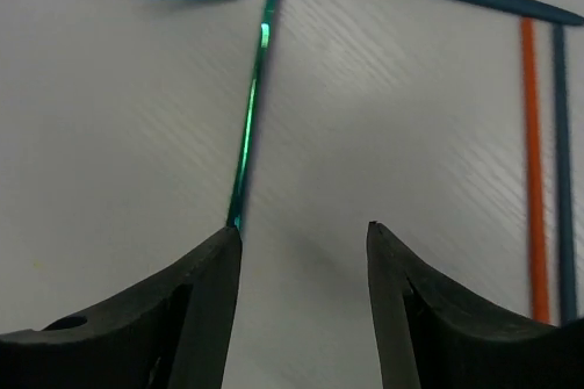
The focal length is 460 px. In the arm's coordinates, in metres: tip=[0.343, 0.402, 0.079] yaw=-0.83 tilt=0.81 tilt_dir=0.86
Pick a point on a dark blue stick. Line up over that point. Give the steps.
Dark blue stick: pixel (561, 172)
Where the gripper would land: (321, 210)
Error right in the image ≈ 0.097 m
Error up in the image ≈ 0.017 m
Image right, in the arm's axes = (cos(yaw), sin(yaw)) = (cos(-0.83), sin(-0.83)) = (0.675, -0.738)
Image up, in the arm's axes = (-sin(yaw), cos(yaw)) = (0.738, 0.675)
Move = error right × image right + error up × image up = 0.097 × (0.675, -0.738) + 0.017 × (0.738, 0.675) = (0.078, -0.060) m
Target = tip + move = (0.343, 0.402) + (0.078, -0.060) = (0.421, 0.342) m
Distance to move = √(0.078² + (-0.060)²) = 0.098 m
Lined up already (within 0.02 m)? 0.098 ≥ 0.02, so no
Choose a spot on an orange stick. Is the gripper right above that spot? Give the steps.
Orange stick: pixel (533, 172)
Where the gripper would land: (321, 210)
Error right in the image ≈ 0.086 m
Error up in the image ≈ 0.017 m
Image right, in the arm's axes = (cos(yaw), sin(yaw)) = (cos(-0.83), sin(-0.83)) = (0.675, -0.738)
Image up, in the arm's axes = (-sin(yaw), cos(yaw)) = (0.738, 0.675)
Move = error right × image right + error up × image up = 0.086 × (0.675, -0.738) + 0.017 × (0.738, 0.675) = (0.071, -0.052) m
Target = tip + move = (0.343, 0.402) + (0.071, -0.052) = (0.414, 0.350) m
Distance to move = √(0.071² + (-0.052)²) = 0.088 m
Lined up (within 0.02 m)? 0.088 ≥ 0.02, so no
